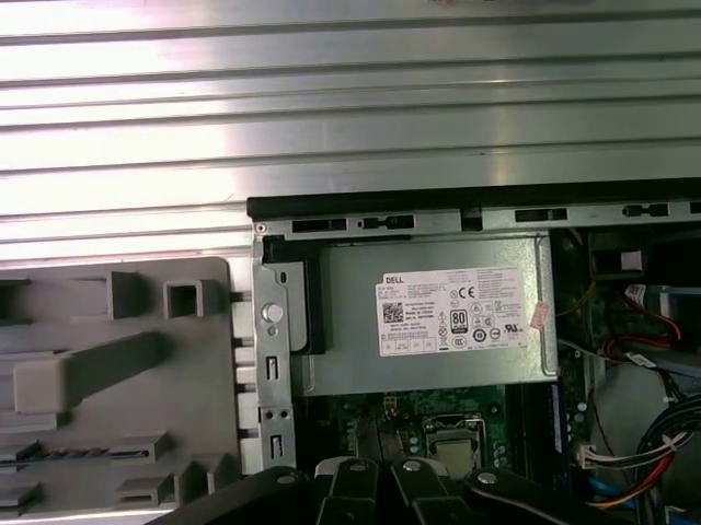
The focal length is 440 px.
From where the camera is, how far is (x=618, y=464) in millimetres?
325

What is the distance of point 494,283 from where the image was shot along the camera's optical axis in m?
0.226

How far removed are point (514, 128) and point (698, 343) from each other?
22.1 centimetres

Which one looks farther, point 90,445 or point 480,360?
point 90,445

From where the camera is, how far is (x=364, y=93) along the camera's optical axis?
38.7 centimetres

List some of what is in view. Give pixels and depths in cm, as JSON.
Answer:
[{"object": "tray", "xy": [66, 295], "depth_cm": 36.9}, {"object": "thin dark strip", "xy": [76, 452], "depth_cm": 35.7}]

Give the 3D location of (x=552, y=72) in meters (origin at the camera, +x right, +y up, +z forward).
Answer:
(0.185, 0.178, 0.391)

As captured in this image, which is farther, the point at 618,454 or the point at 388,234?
the point at 618,454

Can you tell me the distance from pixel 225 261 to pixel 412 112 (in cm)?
21.2

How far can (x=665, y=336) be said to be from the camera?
30.7 centimetres

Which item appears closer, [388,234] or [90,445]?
[388,234]

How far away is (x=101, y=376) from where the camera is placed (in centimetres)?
27.6

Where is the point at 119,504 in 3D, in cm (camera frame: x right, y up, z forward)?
(-18.4, -19.0, 34.5)

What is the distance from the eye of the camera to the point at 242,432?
14.83 inches

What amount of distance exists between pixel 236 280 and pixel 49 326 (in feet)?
0.534

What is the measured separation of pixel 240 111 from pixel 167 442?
0.966 ft

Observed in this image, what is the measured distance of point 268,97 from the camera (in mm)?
385

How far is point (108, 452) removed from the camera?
35.1cm
